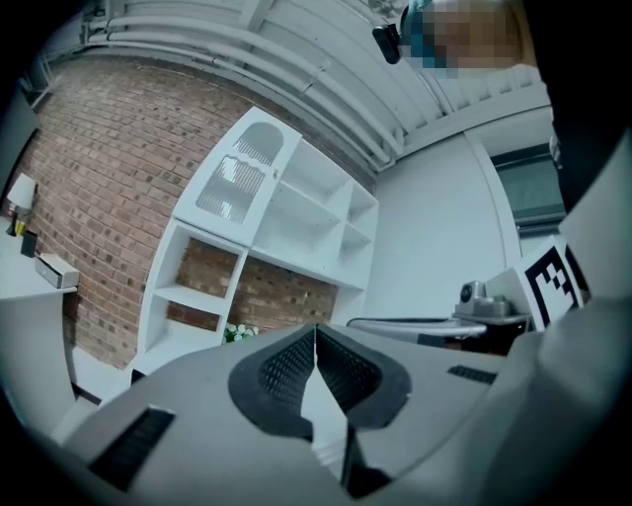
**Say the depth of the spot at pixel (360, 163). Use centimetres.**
The camera is 150.1 centimetres from the spot at pixel (360, 163).

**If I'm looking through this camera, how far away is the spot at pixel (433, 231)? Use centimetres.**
It's about 92.9 centimetres away.

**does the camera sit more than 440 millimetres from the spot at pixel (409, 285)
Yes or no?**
Yes.

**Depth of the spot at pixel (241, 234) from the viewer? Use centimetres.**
Close to 49.4 centimetres.

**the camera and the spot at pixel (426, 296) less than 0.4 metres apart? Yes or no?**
No.

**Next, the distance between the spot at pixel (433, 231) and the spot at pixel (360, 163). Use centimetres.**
Looks like 108.6 centimetres.

